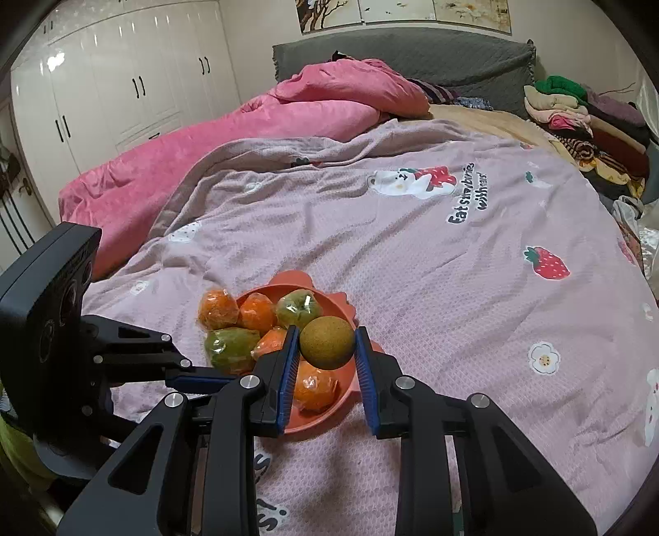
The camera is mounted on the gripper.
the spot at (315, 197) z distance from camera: 37.6 centimetres
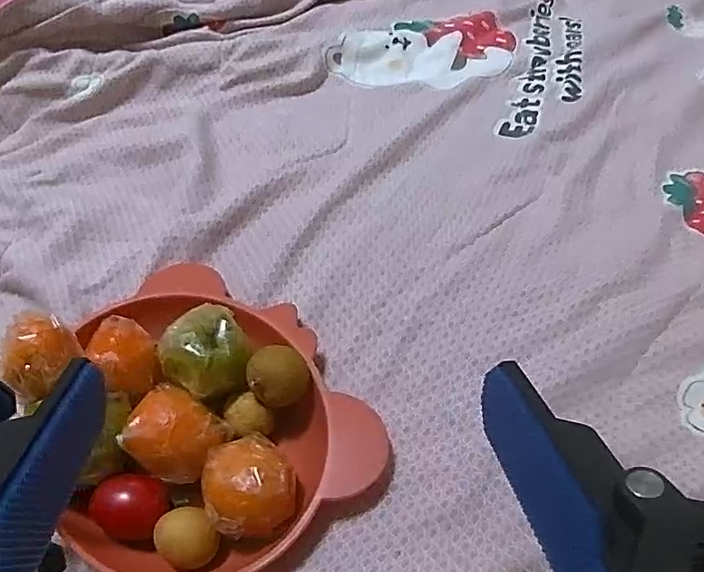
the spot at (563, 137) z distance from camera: 33.8 centimetres
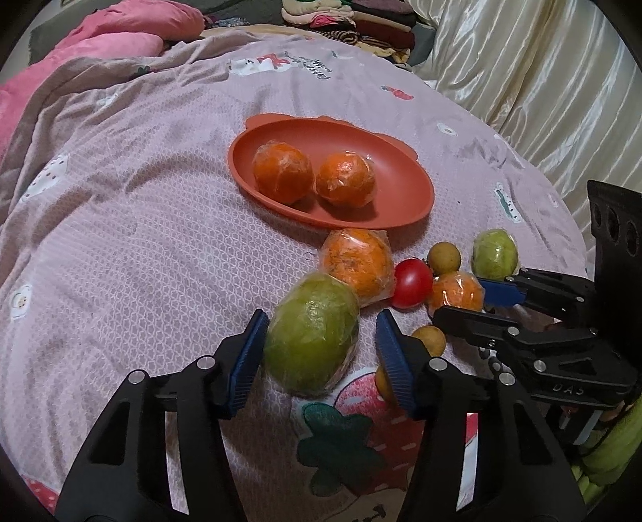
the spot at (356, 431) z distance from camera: 9.8 centimetres
